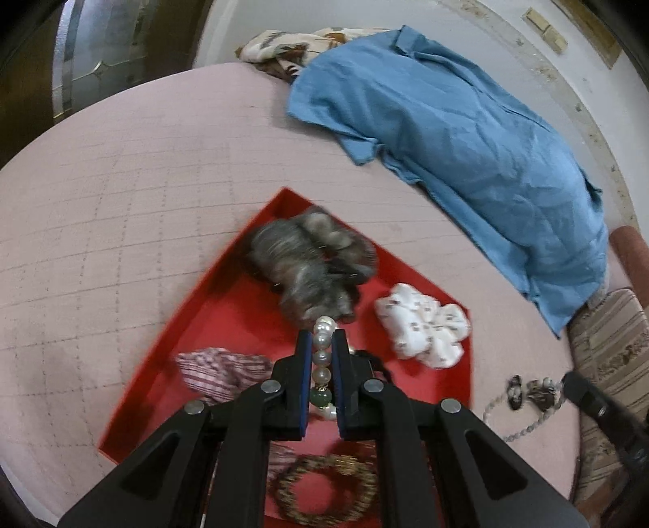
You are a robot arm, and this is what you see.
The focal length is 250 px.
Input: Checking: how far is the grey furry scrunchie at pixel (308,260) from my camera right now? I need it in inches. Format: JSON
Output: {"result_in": 5.8}
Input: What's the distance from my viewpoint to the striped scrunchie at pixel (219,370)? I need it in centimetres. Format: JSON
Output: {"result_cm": 11.4}
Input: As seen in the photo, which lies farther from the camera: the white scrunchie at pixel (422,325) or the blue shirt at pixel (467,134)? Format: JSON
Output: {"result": "blue shirt"}
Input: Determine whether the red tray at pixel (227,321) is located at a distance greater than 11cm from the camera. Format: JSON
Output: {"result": true}
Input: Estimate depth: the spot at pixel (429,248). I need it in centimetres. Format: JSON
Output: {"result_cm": 33.7}
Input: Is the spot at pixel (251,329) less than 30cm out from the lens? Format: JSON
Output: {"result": true}
